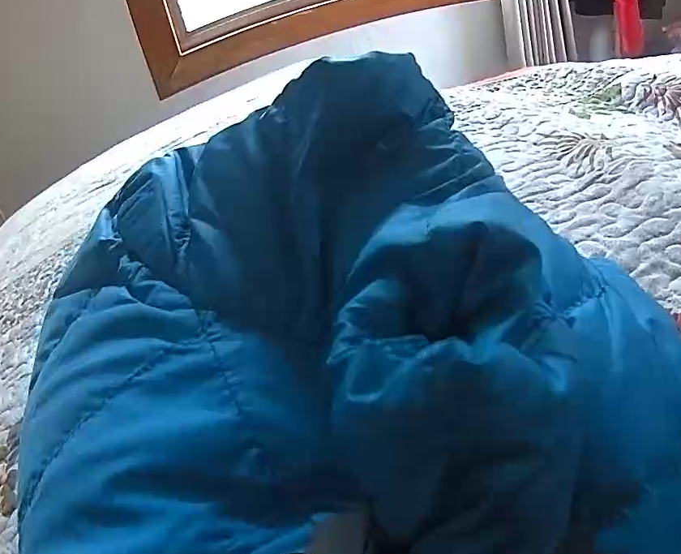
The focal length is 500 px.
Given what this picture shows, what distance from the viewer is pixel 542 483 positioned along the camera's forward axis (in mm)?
80

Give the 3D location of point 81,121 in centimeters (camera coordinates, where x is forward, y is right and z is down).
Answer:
(164.9, -100.4, -61.4)

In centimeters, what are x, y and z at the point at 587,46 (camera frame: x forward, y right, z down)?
(190.5, 103.7, -110.5)

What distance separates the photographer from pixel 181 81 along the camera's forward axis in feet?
5.707

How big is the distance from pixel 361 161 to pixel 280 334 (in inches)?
2.46

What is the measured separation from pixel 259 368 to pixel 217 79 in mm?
1853

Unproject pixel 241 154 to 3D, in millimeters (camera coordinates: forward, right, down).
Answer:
(186, -39, -47)

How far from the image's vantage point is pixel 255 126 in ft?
0.621

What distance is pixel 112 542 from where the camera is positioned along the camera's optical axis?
0.344 ft

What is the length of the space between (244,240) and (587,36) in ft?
7.590

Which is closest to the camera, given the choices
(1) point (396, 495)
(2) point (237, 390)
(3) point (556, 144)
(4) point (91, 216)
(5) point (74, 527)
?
(1) point (396, 495)

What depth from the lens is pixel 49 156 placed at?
64.61 inches

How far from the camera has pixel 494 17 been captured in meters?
1.840

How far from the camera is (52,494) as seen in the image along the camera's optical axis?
114 mm

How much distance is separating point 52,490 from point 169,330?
6.5 cm

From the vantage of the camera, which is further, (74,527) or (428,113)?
(428,113)

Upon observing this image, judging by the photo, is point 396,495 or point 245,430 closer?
point 396,495

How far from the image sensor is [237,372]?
14.5cm

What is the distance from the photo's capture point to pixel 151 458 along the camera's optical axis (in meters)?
0.121

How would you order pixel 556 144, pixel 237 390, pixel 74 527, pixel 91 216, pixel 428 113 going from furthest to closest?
pixel 91 216 → pixel 556 144 → pixel 428 113 → pixel 237 390 → pixel 74 527

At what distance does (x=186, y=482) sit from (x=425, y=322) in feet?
0.243

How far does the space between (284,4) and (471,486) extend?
2.030m

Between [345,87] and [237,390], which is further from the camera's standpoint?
[345,87]
